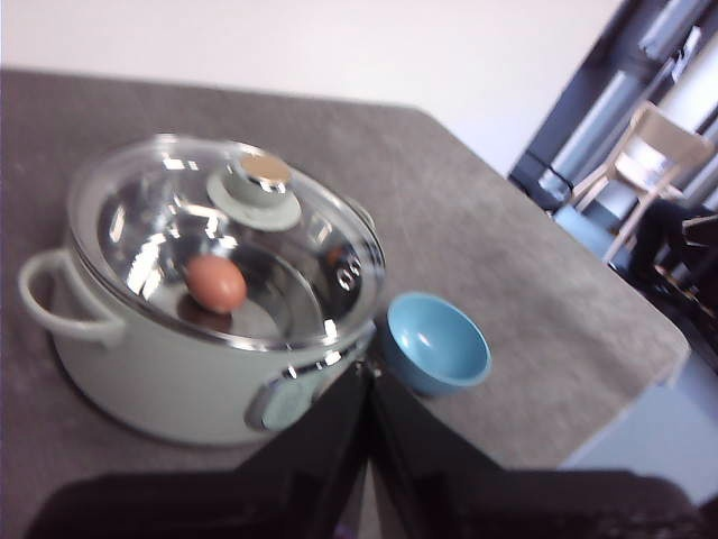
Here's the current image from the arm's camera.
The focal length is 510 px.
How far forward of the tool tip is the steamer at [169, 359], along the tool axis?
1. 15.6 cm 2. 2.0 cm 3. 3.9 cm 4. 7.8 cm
1
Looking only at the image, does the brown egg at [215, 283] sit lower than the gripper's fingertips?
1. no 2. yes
1
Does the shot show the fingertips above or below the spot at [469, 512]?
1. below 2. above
2
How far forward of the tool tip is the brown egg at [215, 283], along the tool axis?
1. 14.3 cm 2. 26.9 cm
2
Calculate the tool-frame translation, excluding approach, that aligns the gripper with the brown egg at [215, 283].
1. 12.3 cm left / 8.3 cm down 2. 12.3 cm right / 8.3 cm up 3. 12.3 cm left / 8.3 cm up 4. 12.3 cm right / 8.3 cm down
1
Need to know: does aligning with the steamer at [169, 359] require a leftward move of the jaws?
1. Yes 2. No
1
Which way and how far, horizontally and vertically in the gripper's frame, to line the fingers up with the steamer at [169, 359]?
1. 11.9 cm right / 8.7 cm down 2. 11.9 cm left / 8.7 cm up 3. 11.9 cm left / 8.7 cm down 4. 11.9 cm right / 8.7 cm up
3
